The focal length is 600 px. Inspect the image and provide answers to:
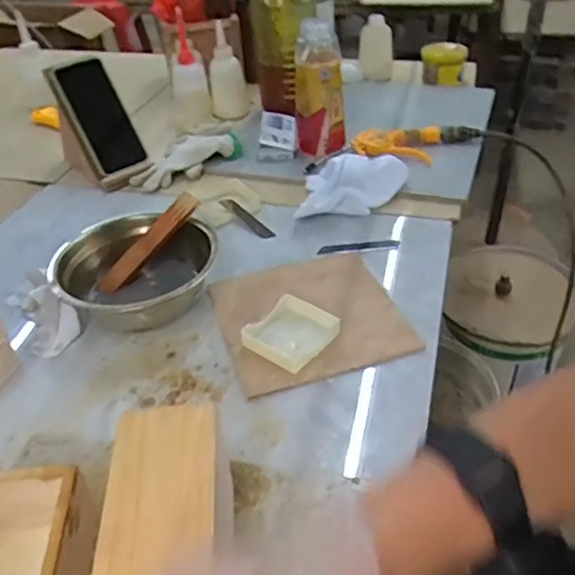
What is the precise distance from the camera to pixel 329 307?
0.660 m

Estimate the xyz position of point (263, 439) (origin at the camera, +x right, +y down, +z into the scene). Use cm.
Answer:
(-2.1, 12.9, 51.2)

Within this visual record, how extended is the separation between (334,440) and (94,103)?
0.652 m

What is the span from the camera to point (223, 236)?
76.9 cm

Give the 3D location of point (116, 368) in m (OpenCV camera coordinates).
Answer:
(-0.171, 0.081, 0.599)

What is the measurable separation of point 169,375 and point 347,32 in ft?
6.402

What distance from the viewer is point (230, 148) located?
915 mm

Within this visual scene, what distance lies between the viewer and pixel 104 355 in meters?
0.614

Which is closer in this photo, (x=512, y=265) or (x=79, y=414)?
(x=79, y=414)

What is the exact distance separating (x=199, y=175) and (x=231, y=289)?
293 mm

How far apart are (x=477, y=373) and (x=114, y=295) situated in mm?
847

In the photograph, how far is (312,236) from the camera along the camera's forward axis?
0.753 meters

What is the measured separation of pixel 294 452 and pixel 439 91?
0.846 meters

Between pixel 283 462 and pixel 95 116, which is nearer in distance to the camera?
pixel 283 462

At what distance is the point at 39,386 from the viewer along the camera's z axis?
58.8 centimetres

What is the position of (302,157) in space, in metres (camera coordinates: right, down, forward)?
(0.023, -0.196, 0.905)

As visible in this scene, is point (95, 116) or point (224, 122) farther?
point (224, 122)

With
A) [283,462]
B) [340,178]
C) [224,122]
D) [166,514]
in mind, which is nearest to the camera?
[166,514]

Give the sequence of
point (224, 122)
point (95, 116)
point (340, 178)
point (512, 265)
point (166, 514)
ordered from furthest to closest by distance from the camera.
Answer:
point (512, 265) → point (224, 122) → point (95, 116) → point (340, 178) → point (166, 514)

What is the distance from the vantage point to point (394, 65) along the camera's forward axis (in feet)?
3.954

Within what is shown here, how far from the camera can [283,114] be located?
990 millimetres

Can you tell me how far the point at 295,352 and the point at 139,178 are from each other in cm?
43.4

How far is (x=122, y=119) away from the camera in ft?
2.995
